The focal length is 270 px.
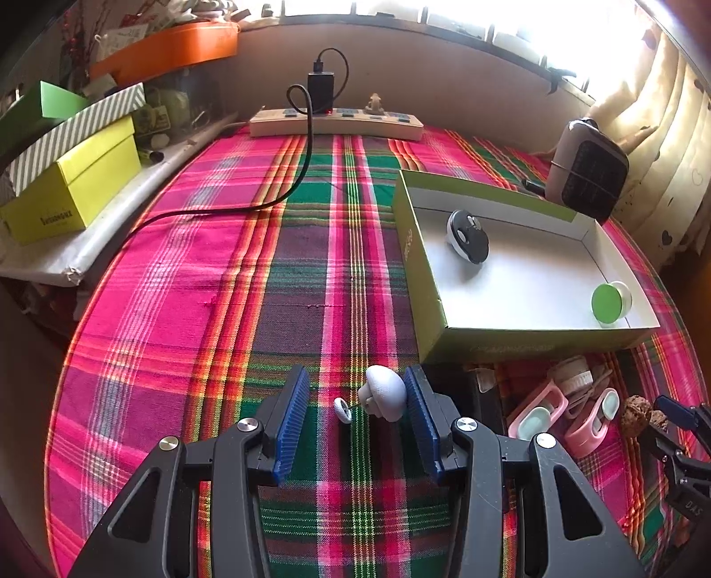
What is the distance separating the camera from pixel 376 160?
11.10 inches

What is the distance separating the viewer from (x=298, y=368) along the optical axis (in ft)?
0.363

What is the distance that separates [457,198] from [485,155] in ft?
0.811

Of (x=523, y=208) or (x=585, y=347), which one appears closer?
(x=585, y=347)

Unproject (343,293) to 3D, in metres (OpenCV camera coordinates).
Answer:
(-0.007, -0.005, 0.160)

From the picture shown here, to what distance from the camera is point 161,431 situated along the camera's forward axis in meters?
0.099

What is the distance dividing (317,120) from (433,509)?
423 mm

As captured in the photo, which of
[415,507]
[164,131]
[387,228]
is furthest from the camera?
[164,131]

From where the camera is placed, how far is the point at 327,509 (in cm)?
9.1

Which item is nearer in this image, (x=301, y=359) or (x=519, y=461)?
(x=519, y=461)

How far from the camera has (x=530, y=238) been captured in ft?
0.712

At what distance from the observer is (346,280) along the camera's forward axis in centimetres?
16.6

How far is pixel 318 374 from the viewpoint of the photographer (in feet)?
0.424

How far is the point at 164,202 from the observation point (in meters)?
0.211

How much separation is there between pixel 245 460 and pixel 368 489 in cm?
6.3

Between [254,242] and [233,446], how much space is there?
14.9 cm

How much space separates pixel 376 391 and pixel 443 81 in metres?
0.577

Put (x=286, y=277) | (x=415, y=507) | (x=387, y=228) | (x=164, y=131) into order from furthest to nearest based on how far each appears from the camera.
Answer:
(x=164, y=131)
(x=387, y=228)
(x=286, y=277)
(x=415, y=507)

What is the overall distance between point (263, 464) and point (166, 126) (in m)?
0.511

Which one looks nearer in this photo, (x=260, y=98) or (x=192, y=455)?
(x=192, y=455)

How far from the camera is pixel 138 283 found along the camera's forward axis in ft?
0.495

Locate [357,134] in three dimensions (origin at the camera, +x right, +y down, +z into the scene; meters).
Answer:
(0.003, -0.240, 0.339)

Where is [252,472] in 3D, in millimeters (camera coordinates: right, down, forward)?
(-29, 48, 62)
